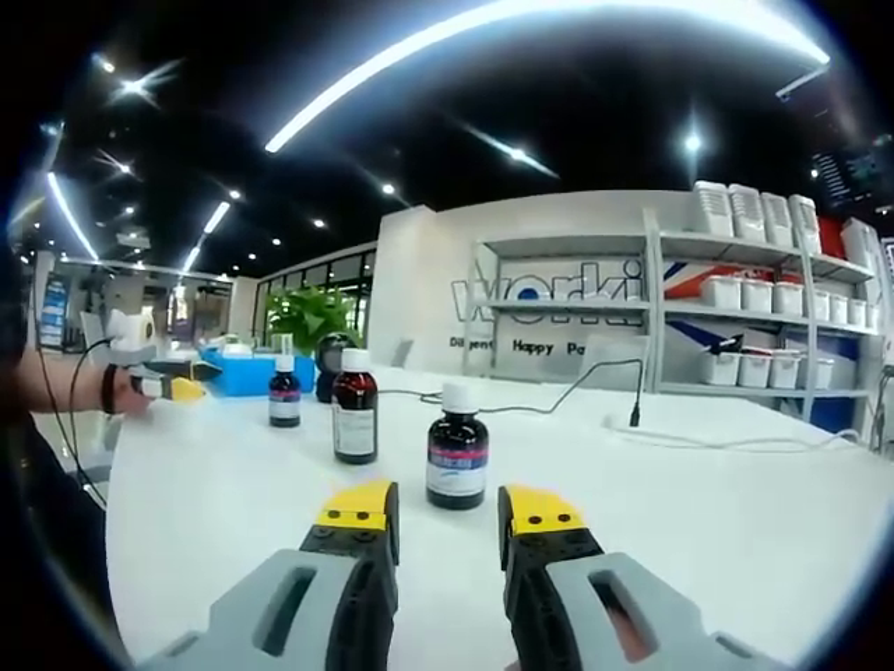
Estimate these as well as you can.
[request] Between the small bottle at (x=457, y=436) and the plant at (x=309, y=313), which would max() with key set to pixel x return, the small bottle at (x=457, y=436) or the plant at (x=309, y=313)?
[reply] The small bottle.
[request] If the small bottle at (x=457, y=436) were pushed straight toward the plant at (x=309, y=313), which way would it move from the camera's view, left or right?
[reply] Left.
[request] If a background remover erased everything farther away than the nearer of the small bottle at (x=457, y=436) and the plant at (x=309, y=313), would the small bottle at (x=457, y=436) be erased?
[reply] No.
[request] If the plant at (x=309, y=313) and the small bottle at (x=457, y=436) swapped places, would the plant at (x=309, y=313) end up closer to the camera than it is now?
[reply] Yes.
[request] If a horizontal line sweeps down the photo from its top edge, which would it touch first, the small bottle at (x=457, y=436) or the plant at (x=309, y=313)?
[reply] The plant.
